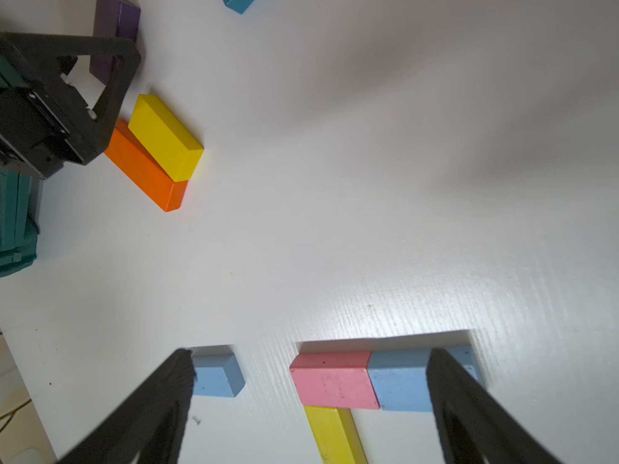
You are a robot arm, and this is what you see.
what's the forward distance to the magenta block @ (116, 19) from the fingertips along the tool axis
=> 17.0 cm
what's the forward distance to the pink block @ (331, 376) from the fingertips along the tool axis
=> 5.6 cm
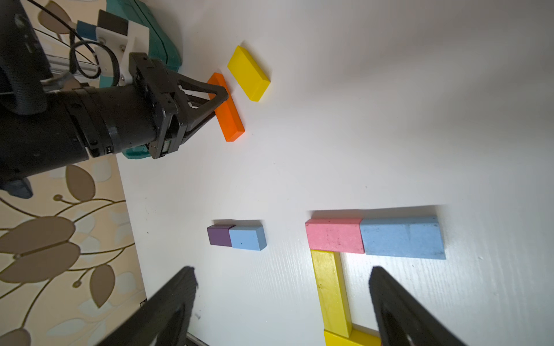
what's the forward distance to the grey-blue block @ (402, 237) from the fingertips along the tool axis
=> 6.0 cm
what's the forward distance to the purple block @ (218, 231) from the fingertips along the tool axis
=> 17.2 cm
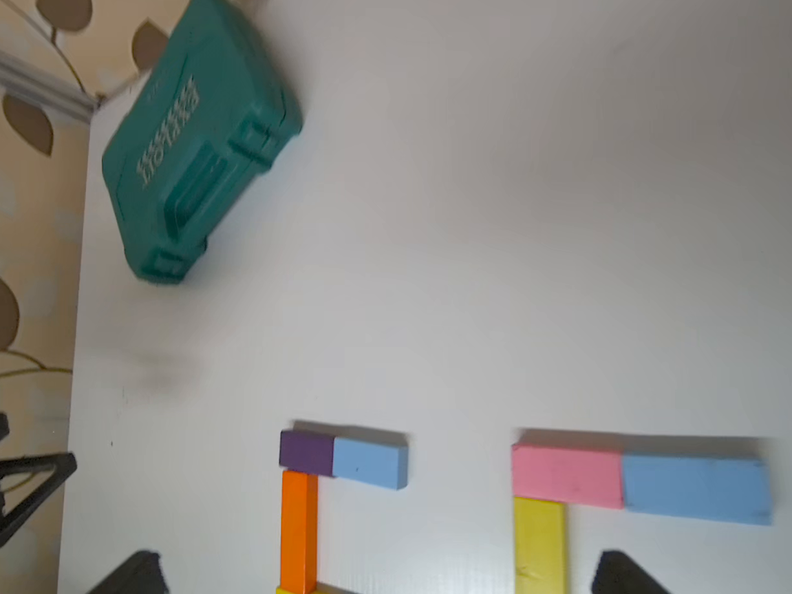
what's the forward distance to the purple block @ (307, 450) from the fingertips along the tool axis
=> 21.6 cm
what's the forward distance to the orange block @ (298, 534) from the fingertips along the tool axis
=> 18.7 cm
